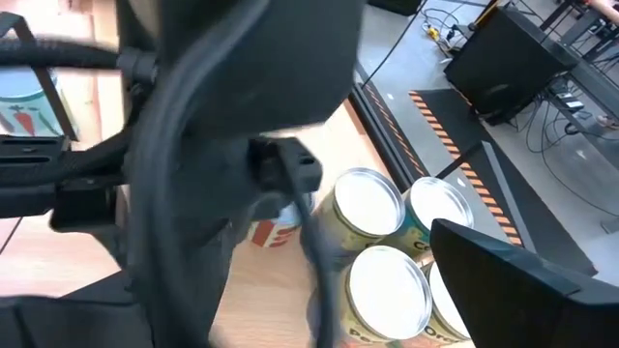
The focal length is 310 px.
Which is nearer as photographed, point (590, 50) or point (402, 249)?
point (402, 249)

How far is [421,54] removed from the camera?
2.513 meters

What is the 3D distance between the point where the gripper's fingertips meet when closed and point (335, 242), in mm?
177

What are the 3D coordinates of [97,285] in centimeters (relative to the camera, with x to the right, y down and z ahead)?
(-4.1, 2.1, 6.1)

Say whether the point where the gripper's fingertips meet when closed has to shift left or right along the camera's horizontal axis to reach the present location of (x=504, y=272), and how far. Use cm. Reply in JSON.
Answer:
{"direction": "right", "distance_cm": 3.6}

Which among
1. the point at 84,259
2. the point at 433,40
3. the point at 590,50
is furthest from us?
the point at 433,40

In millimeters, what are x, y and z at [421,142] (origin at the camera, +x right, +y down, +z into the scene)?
(687, -204, 1890)

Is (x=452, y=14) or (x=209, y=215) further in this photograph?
(x=452, y=14)

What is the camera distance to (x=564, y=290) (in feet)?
0.198

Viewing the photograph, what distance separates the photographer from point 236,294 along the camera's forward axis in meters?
0.291

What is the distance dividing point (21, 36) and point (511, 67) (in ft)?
7.930

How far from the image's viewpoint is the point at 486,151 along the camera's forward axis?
0.305 meters

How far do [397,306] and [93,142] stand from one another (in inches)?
15.02

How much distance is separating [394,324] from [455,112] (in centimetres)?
227.4

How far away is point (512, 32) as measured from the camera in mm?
1966

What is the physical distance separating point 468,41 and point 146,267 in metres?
2.678

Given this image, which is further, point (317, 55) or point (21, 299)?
point (317, 55)

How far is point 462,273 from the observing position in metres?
0.090

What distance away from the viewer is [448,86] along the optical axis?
236.7 centimetres

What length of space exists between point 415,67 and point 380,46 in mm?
307

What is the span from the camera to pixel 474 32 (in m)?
2.194

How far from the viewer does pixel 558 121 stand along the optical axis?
2520mm

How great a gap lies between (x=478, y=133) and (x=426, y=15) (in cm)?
143.2

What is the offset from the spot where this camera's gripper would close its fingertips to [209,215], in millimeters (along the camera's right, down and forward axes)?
(-51, -3, 20)

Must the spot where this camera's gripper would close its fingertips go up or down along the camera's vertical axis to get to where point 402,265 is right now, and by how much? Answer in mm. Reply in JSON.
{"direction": "down", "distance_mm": 53}

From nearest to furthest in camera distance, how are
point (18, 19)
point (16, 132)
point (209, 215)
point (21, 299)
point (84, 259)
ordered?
point (21, 299), point (209, 215), point (18, 19), point (84, 259), point (16, 132)

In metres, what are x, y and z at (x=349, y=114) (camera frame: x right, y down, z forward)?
(0.074, -0.109, 0.551)
